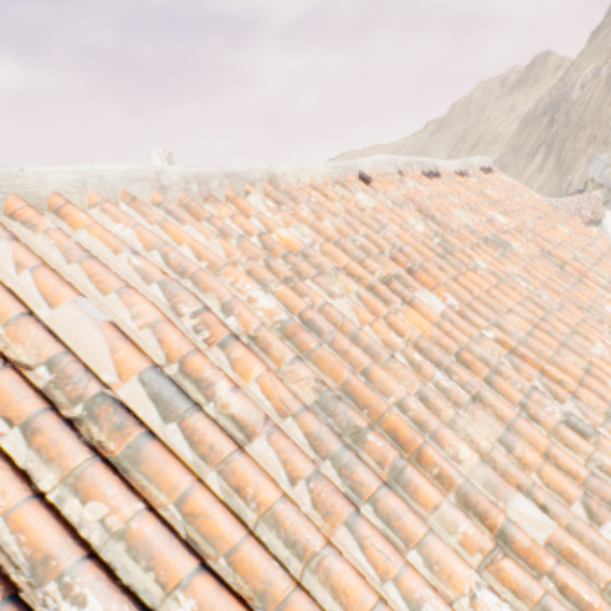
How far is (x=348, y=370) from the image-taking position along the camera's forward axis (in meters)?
2.57

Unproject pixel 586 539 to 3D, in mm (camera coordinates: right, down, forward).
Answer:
(1196, 994, 2318)

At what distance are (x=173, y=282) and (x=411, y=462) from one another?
127cm

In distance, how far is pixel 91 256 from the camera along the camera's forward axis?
99.7 inches

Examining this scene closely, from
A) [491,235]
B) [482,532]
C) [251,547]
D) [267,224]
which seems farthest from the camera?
[491,235]

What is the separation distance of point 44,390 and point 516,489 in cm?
181

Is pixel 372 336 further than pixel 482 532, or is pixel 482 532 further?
pixel 372 336

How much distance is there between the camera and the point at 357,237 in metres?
3.86

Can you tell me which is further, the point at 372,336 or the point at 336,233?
the point at 336,233

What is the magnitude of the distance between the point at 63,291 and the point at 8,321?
0.24 metres

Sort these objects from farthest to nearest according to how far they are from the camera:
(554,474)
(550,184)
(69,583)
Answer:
1. (550,184)
2. (554,474)
3. (69,583)

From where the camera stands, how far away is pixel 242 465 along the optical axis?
193 centimetres

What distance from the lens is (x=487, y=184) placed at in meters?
6.89

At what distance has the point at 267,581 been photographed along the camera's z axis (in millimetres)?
1668

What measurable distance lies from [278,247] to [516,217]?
3779 mm

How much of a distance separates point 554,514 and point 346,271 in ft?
5.77

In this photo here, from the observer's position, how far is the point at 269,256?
316cm

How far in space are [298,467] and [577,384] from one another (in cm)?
215

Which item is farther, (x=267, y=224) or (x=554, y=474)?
(x=267, y=224)

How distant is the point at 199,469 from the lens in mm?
1937

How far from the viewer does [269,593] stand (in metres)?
1.66

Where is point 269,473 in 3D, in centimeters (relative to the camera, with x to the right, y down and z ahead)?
(-11, 57, 201)

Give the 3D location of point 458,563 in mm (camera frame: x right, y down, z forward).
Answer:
(524, 869, 1908)
